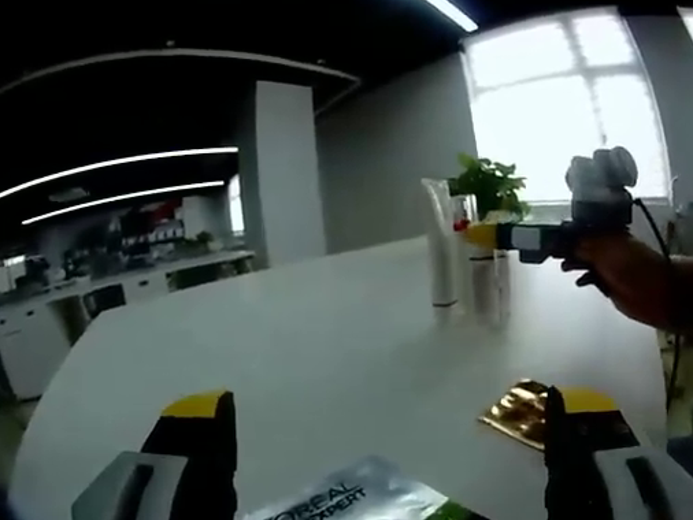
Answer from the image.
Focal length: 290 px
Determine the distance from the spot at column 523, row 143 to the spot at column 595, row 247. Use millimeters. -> 2396
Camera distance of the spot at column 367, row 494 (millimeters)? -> 124
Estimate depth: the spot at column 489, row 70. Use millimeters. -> 2026
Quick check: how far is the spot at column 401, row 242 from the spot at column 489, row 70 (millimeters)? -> 2044
